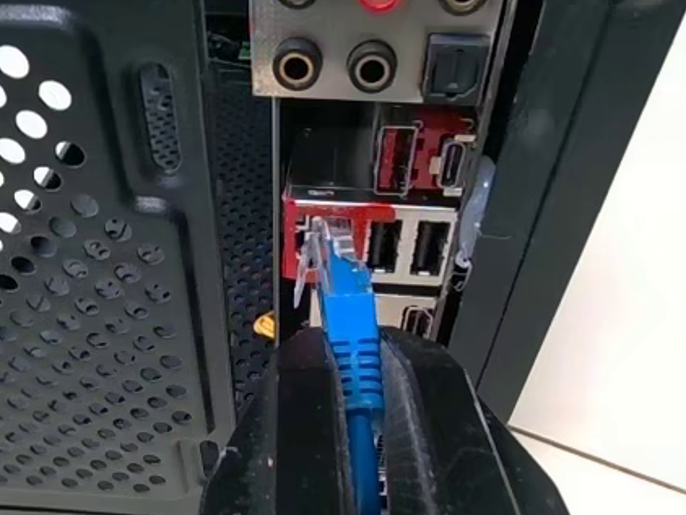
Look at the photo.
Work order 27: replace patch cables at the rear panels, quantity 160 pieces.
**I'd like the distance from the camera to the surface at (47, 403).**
6.0 in.

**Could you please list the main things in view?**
Cable, gripper, computer case, audio jacks, USB ports.

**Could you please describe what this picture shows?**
A black gripper holds a cable with a clear plastic plug in front of the connector panel on the back of a dark computer case.

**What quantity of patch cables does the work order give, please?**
160 pieces.

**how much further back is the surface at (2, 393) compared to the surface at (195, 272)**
0.9 in.

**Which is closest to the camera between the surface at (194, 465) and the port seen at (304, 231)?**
The port seen at (304, 231).

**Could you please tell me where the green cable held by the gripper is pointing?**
The cable is blue, not green; it points toward the ports.

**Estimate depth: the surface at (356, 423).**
3.4 in.

